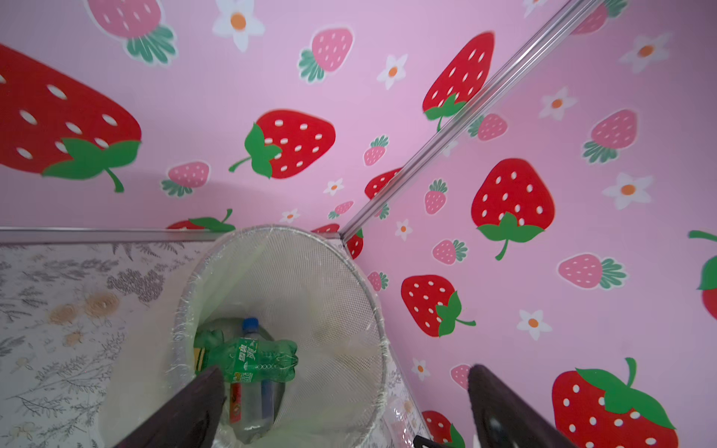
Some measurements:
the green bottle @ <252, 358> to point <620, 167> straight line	719mm.
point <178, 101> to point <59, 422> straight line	416mm.
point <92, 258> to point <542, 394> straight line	929mm.
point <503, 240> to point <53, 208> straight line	852mm.
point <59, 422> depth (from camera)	318mm.
